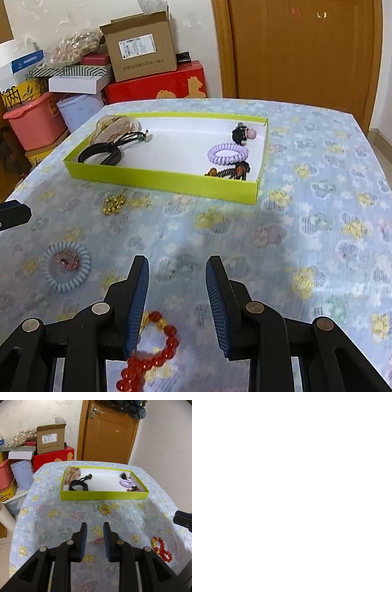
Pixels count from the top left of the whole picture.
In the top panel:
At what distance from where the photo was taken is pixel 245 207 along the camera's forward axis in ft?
0.823

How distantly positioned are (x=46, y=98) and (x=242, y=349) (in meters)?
1.001

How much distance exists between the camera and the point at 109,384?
0.128 meters

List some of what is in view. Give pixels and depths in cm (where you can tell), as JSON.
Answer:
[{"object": "tray", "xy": [162, 179], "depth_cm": 26.8}, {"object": "table", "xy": [349, 253], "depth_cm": 19.0}, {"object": "red bead bracelet", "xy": [148, 362]}, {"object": "purple coil", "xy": [227, 154], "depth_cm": 31.7}]

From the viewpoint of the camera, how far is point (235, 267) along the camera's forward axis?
0.653ft

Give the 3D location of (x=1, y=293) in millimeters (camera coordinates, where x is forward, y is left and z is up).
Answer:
(186, 224, -113)

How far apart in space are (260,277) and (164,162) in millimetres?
206

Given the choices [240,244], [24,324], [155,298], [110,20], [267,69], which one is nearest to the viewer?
[24,324]

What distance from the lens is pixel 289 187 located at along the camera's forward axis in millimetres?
266

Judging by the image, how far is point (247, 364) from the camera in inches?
5.41

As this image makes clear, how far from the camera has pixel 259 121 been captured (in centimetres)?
33.3

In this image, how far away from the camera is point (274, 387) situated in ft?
0.140

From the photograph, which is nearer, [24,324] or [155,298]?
[24,324]

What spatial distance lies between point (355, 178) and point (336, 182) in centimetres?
3.8

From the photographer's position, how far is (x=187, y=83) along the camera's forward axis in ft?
2.772

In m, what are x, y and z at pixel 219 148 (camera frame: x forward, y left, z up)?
(0.322, -0.033, 0.065)

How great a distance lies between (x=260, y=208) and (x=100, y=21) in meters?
1.034

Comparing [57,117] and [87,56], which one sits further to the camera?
[57,117]
